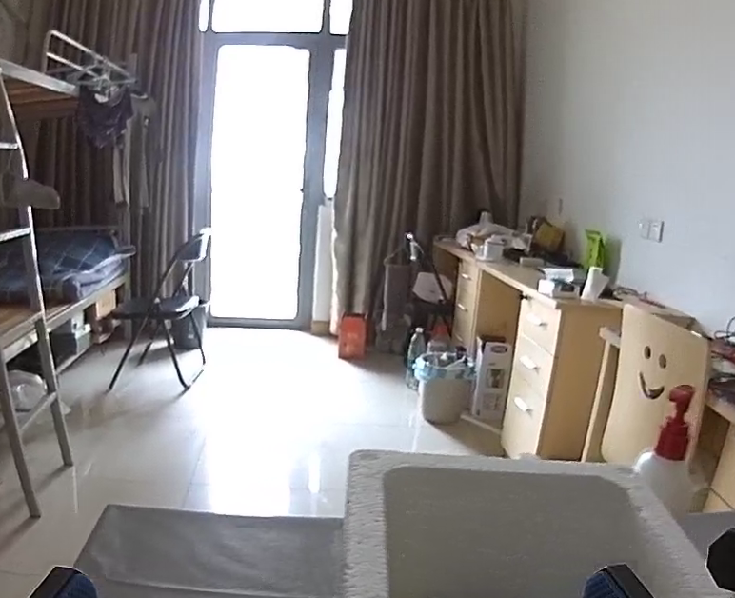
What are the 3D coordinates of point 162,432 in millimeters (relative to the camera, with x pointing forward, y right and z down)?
(2311, -861, 545)

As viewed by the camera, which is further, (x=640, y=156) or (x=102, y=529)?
(x=640, y=156)

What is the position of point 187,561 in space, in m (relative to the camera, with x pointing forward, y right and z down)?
(0.441, -0.152, 0.217)

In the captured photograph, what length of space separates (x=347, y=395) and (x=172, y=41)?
2.510 meters

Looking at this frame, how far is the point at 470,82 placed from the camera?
369.4 centimetres

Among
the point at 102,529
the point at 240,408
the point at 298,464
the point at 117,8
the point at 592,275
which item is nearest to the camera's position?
the point at 102,529

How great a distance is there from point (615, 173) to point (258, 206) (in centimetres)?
228.5

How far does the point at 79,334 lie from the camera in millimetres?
2878

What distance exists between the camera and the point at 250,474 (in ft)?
6.731

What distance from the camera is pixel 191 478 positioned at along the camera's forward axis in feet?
6.473

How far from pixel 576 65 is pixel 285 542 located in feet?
10.330

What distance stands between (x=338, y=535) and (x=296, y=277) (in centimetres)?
354.1

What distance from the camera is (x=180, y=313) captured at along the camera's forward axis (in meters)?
2.874

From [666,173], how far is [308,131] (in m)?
2.372

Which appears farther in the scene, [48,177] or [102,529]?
[48,177]

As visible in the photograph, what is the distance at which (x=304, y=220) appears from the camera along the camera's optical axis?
391.3 centimetres

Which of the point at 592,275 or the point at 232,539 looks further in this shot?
the point at 592,275

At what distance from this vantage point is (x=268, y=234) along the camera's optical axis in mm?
3912

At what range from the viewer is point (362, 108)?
364.3 cm

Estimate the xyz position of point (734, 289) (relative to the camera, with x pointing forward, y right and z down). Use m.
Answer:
(1.701, 1.229, -0.080)

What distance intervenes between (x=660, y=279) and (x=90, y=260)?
286.1cm

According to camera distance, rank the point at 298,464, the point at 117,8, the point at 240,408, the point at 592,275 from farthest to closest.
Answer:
the point at 117,8, the point at 240,408, the point at 298,464, the point at 592,275

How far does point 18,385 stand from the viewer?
2036 mm
